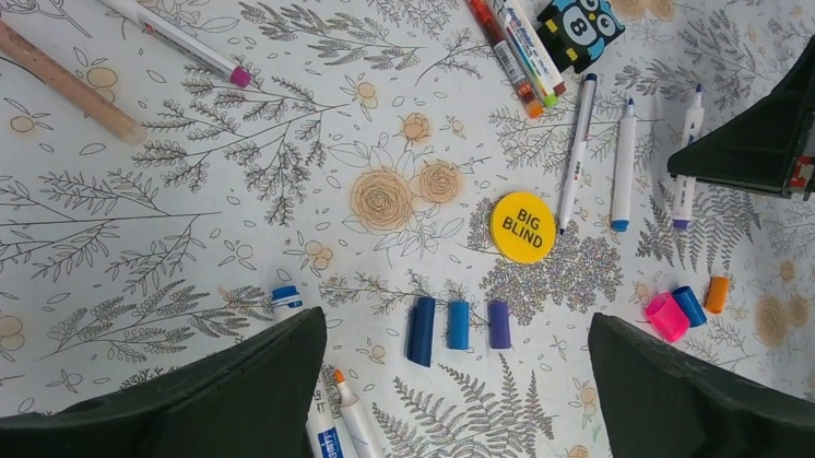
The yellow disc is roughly 5.0 cm across.
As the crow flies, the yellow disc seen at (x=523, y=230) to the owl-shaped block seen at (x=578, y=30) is 16.1 cm.
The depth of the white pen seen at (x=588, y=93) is 35.7 cm.
